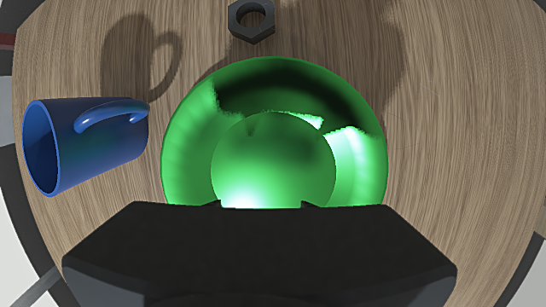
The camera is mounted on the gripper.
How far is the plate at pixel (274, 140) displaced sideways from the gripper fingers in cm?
right by 1.0 cm

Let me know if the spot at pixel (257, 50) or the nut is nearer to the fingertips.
the spot at pixel (257, 50)

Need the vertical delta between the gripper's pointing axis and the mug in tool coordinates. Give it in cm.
up by 4.6 cm

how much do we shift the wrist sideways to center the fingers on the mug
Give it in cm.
left by 12.3 cm

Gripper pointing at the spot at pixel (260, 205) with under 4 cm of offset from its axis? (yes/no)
yes

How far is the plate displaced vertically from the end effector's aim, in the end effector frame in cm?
up by 3.5 cm

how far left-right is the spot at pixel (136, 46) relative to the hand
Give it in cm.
left by 13.4 cm

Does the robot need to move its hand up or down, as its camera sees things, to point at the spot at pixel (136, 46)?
up

